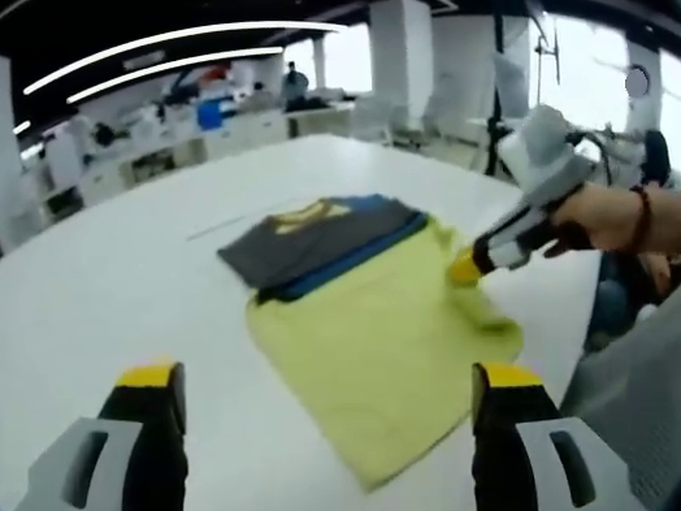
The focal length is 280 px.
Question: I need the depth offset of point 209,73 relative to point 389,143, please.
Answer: 1.98 m

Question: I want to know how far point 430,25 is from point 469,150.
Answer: 2.31 m

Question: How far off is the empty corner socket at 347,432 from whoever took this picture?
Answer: This image doesn't seem to have an empty corner socket in it.

